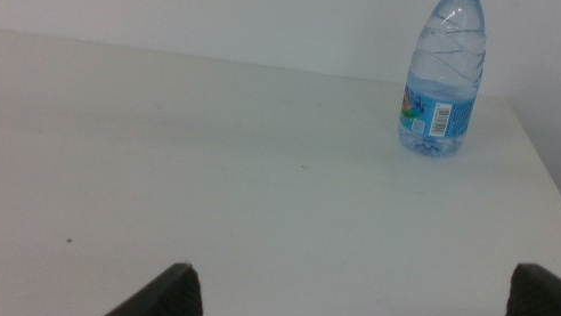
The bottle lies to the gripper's right.
